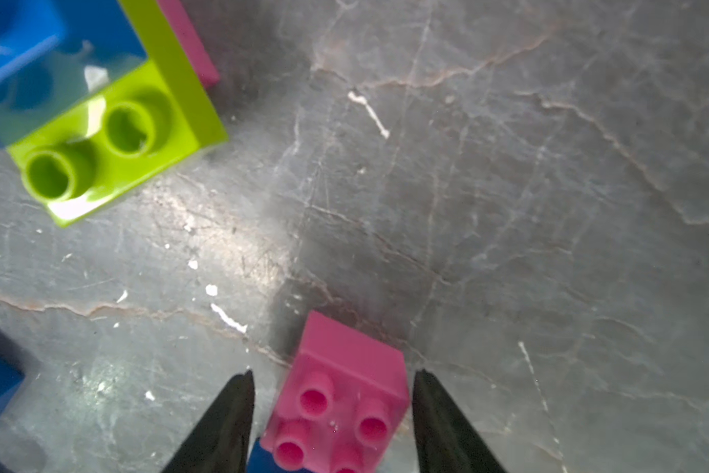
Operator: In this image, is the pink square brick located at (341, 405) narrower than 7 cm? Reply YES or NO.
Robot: YES.
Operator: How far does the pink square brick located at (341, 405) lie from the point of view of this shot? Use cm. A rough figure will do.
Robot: 9 cm.
